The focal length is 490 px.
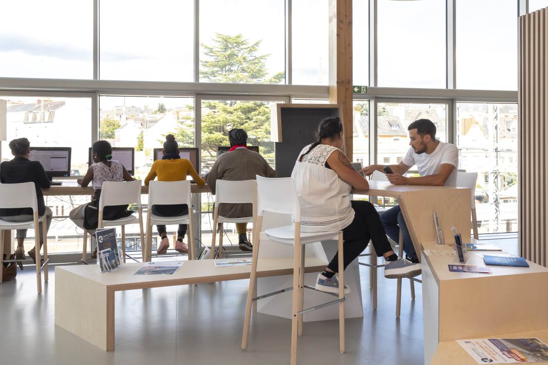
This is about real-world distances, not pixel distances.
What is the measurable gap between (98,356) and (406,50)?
5.70 metres

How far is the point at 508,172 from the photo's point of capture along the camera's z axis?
7238 millimetres

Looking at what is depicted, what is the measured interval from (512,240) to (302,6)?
13.9 ft

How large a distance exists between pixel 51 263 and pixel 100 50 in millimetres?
2603

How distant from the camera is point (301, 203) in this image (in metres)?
3.03

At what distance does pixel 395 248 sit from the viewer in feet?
20.8

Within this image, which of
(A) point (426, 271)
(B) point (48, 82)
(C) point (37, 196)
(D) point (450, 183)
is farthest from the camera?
(B) point (48, 82)

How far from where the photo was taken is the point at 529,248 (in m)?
4.75

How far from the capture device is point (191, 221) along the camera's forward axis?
4.64m

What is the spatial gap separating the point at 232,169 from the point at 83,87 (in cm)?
219

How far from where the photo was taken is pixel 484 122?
716 cm

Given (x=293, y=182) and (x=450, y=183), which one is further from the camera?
(x=450, y=183)

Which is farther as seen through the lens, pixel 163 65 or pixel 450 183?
pixel 163 65

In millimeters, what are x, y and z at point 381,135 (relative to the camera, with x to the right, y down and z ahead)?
(1494, -649, 6840)

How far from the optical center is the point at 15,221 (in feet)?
15.0

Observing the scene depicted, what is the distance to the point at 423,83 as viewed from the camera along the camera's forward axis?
6.91 m

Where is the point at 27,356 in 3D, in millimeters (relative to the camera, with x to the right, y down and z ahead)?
(-1444, 1023, 2872)

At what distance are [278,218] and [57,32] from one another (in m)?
4.10

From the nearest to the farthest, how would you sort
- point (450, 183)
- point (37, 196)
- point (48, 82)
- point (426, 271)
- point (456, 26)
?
1. point (426, 271)
2. point (450, 183)
3. point (37, 196)
4. point (48, 82)
5. point (456, 26)

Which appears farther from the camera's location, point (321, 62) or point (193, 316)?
point (321, 62)

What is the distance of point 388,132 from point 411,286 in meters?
3.18

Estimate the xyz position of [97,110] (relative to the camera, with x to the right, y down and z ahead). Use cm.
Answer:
(-210, -86, 586)

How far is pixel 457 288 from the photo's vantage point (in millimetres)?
2050
